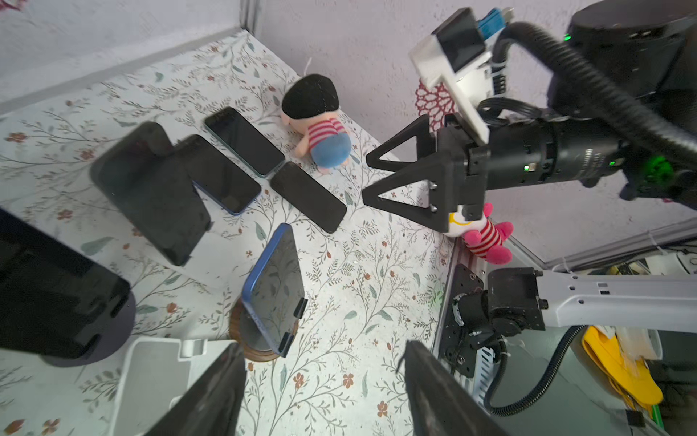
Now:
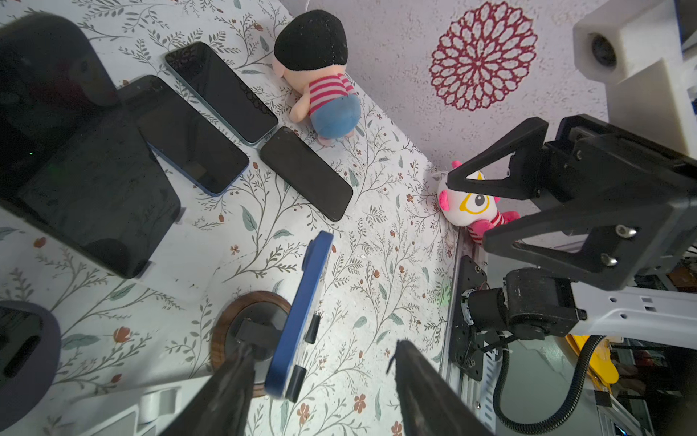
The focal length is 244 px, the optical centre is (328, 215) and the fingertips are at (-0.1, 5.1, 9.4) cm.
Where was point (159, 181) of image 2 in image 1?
[198, 206]
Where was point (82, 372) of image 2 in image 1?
[147, 329]
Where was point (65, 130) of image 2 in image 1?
[136, 175]
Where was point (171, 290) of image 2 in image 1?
[203, 280]
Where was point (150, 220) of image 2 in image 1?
[191, 235]
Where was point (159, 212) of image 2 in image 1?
[197, 228]
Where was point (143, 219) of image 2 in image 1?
[187, 234]
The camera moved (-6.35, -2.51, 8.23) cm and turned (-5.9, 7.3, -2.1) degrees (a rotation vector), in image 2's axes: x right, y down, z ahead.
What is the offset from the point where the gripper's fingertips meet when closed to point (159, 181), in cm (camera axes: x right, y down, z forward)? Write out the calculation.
In image 1: (198, 206)
Lens distortion: small, but non-square pixels can throw off triangulation
Depth ≈ 18.8 cm
Right of the camera ≈ -12.9 cm
Down from the camera ≈ -2.5 cm
From the fingertips = (right, down, depth) − fingertips = (-12.9, -2.5, 18.8) − (-0.1, 5.1, 9.4) = (-12.8, -7.6, 9.4) cm
Between the fingers? no
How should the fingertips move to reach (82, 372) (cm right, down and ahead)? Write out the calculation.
In image 1: (147, 329)
Lens distortion: small
Without the rotation = (147, 329) rotated by (5.9, -7.3, 2.1) degrees = (99, 303)
Disparity in y = 303 − 372 = -69 px
Pixels from centre = 303 − 215 = 88 px
Depth = (focal length × move down − pixels from centre × move ahead) / disparity = (244 × (-2.51) − 88 × 8.23) / (-69) = (-612.44 − 724.24) / (-69) = -1336.68 / (-69) = 19.4 cm
Right of the camera ≈ -19.6 cm
Down from the camera ≈ 11.8 cm
From the fingertips = (right, down, depth) − fingertips = (-19.6, 11.8, 19.4) − (-0.1, 5.1, 9.4) = (-19.5, 6.7, 10.0) cm
Between the fingers? no
